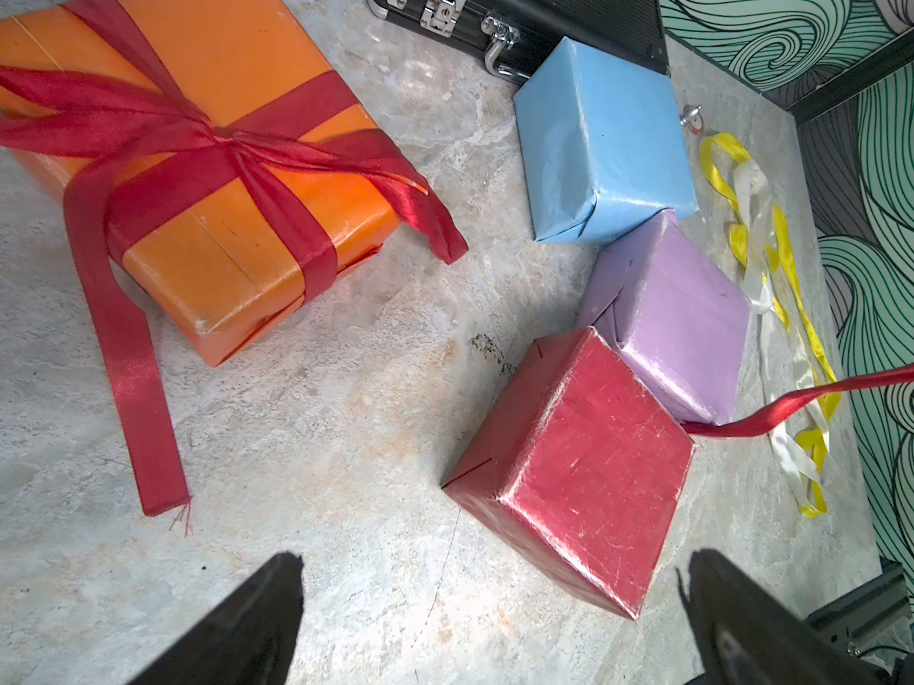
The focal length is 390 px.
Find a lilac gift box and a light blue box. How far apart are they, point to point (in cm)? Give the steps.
Lilac gift box: pixel (670, 323), depth ~ 31.1 cm
Light blue box: pixel (603, 141), depth ~ 31.0 cm
Difference in the image plane ~ 14.4 cm
Depth difference = 31.1 - 31.0 = 0.1 cm
Distance = sqrt(difference in the image plane**2 + depth difference**2) = sqrt(14.4**2 + 0.1**2) = 14.4 cm
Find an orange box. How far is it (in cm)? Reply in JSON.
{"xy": [231, 36], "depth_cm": 19.1}
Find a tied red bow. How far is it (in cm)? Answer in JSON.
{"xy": [225, 141], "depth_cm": 17.6}
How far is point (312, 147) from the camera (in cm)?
19.6
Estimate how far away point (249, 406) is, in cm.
23.5
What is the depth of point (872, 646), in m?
0.516
